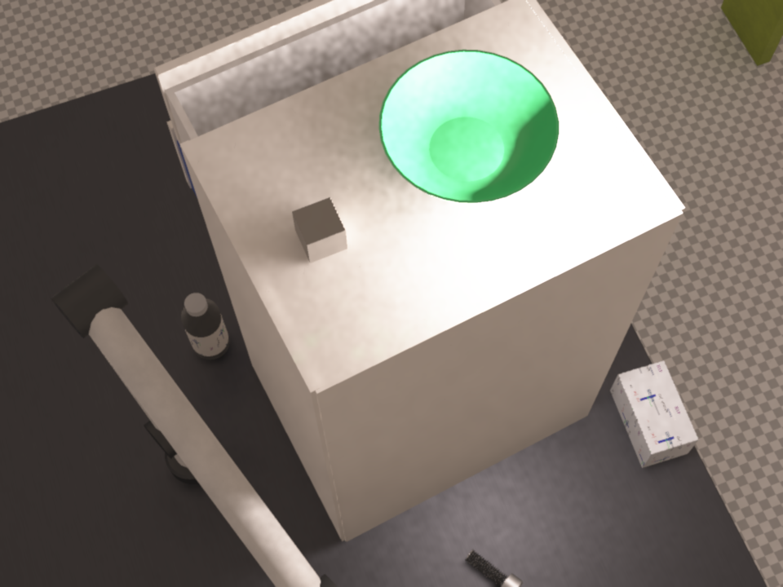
The vector from the bottle located at (205, 327) to the bowl located at (469, 126) has a length of 0.62 m.
Measured from the camera, the cube located at (320, 230) is 1.06 m away.
Comparing the bowl located at (469, 126) with the spot at pixel (702, 215), the object at greater depth is the spot at pixel (702, 215).
The camera is separated from the bolt located at (493, 571) by 1.57 m.
Judging by eye, the bottle located at (205, 327) is 1.62 m from the camera.
